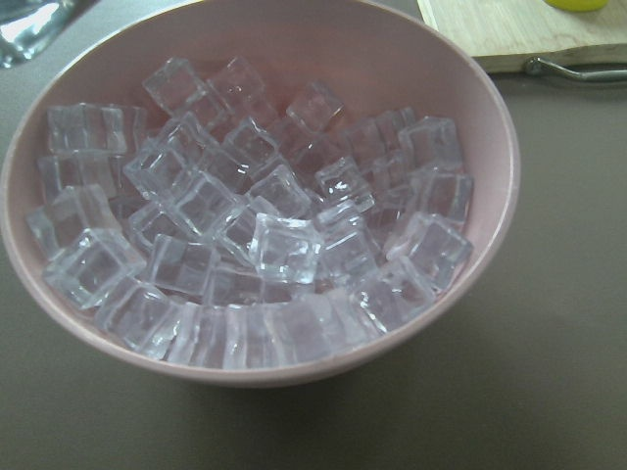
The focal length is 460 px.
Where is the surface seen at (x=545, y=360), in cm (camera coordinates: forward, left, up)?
(23.0, -11.7, -6.2)

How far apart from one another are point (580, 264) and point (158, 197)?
23.0cm

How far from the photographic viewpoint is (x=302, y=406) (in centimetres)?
21.9

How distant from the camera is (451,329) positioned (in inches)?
9.41

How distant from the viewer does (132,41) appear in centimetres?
22.1

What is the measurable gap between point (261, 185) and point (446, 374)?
13.2 cm

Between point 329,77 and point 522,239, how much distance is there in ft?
0.478

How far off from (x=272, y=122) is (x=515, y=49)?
0.199 metres

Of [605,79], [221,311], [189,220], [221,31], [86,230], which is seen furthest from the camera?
[605,79]

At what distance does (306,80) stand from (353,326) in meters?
0.162

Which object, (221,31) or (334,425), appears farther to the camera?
(221,31)

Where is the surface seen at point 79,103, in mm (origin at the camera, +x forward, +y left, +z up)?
(206, 106, 61)

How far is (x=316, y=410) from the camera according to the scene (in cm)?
21.8

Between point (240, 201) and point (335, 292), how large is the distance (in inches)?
3.06

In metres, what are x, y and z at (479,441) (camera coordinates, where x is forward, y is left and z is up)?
(0.211, -0.077, -0.094)

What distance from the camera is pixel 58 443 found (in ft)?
0.697

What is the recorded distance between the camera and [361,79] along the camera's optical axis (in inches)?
9.78

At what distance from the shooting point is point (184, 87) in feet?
0.774

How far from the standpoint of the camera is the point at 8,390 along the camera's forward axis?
8.88 inches

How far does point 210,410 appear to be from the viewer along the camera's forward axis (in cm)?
21.9

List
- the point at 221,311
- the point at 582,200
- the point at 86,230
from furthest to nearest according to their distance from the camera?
the point at 582,200, the point at 86,230, the point at 221,311

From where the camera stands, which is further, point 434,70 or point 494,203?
point 434,70

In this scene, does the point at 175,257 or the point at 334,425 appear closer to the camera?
the point at 175,257
